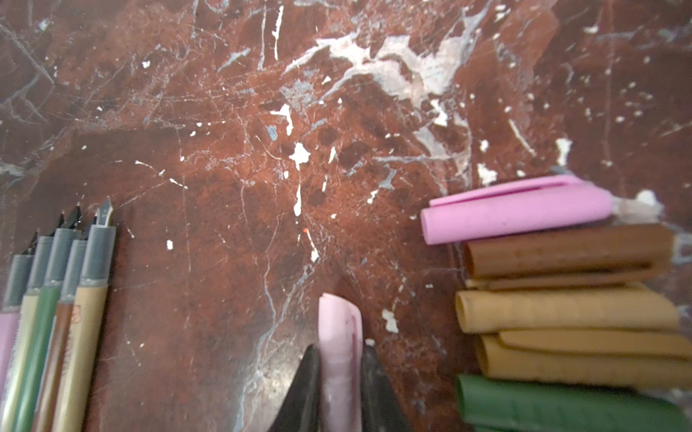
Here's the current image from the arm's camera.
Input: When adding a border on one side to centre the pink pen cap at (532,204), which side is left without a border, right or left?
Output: Left
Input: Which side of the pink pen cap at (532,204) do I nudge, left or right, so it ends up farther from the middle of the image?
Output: Left
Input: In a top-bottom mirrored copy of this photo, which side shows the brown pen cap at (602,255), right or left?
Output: Right
